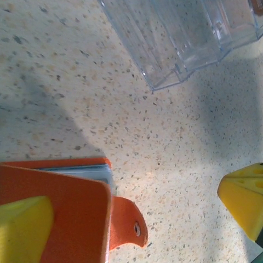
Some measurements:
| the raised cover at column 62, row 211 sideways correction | left: 40mm |
